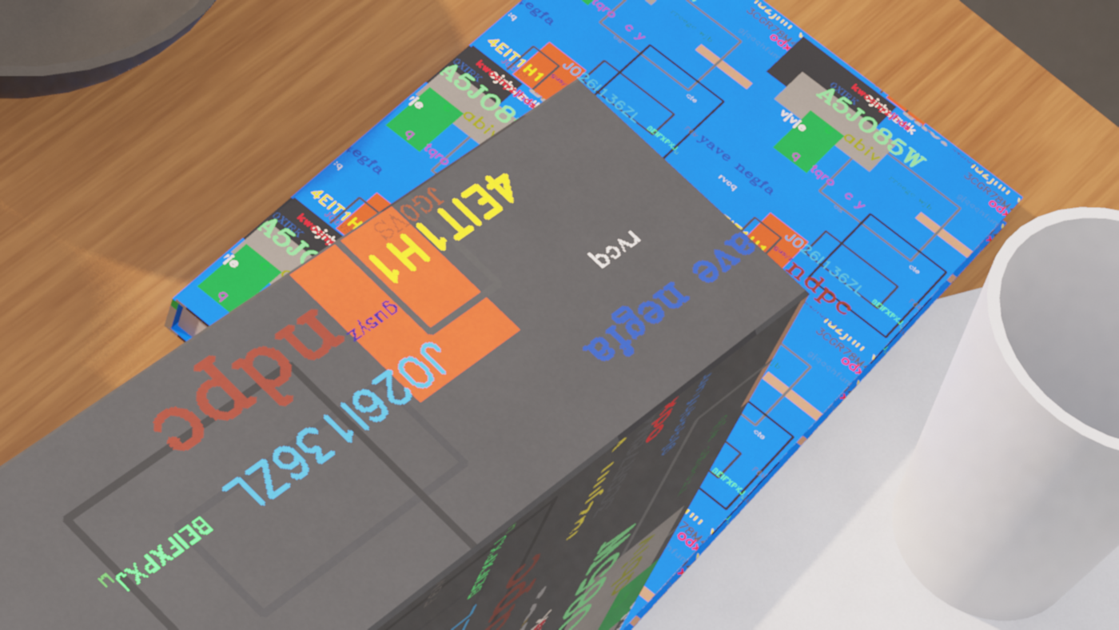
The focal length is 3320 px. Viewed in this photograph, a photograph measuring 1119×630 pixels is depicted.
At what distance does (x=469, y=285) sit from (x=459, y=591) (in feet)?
0.180

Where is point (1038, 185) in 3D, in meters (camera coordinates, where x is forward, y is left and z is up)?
(0.918, -0.132, 0.036)

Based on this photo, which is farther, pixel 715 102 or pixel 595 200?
pixel 715 102

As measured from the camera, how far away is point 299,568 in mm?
535

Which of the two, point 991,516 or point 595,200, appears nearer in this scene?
point 595,200

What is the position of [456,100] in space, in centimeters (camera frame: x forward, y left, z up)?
(86.1, 2.7, 5.6)

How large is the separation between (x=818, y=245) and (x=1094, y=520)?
0.125 meters

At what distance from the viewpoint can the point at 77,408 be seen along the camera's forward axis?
0.792m

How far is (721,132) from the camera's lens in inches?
34.63

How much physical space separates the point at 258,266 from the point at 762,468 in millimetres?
134

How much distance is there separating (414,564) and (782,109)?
371mm

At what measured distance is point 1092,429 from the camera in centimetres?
74.9

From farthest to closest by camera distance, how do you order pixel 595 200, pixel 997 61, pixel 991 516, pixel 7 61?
1. pixel 997 61
2. pixel 7 61
3. pixel 991 516
4. pixel 595 200

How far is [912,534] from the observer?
2.700 ft

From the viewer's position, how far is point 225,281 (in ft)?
2.653

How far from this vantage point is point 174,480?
539 mm

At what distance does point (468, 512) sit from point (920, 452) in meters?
0.283

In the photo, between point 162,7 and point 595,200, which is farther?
point 162,7

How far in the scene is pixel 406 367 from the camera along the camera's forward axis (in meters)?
0.564

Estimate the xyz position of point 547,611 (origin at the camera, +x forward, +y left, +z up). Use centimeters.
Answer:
(62.5, 0.2, -5.6)

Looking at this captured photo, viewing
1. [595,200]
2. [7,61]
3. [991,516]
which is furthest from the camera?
[7,61]

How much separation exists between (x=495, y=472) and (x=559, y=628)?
0.096 meters

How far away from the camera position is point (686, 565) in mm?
812
